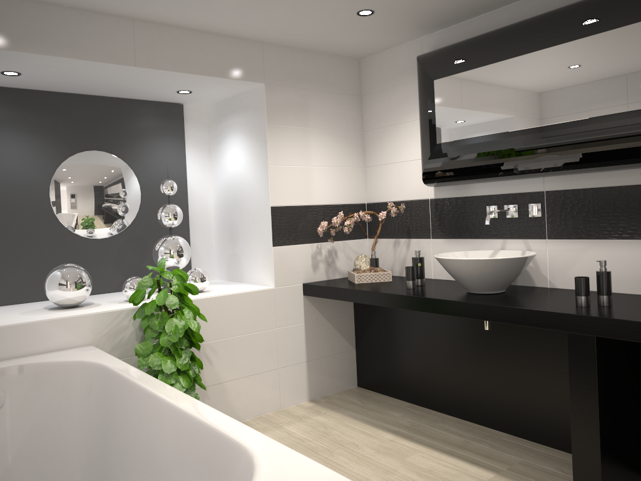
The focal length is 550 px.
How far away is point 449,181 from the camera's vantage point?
3.56 m

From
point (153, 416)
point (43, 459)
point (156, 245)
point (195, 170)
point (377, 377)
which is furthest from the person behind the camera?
point (195, 170)

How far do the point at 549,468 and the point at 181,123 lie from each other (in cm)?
335

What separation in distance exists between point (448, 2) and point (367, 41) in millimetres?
775

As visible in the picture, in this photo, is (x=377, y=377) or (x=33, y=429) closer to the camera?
(x=33, y=429)

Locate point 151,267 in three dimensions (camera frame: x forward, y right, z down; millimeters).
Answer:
(3015, -920, 244)

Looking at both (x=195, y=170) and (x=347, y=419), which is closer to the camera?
(x=347, y=419)

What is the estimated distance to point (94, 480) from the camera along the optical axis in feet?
8.44

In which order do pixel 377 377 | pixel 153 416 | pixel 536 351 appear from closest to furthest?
pixel 153 416
pixel 536 351
pixel 377 377

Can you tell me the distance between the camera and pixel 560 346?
296 centimetres

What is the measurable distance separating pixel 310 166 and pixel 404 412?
1.81m

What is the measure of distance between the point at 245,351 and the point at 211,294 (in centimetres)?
44

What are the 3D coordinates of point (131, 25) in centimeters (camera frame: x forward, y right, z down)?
(323, -110, -115)

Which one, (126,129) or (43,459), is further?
(126,129)

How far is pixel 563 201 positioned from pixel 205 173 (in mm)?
2654

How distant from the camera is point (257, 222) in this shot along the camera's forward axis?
395cm

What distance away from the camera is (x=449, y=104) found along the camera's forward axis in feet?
11.1

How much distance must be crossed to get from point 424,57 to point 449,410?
2280 mm

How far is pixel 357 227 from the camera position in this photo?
14.1 feet

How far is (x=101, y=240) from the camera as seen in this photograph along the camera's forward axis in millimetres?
3899

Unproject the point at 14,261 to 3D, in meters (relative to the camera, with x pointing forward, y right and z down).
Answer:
(3.56, -1.96, 0.25)

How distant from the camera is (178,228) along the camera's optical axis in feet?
14.0

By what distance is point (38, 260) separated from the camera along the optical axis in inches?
144
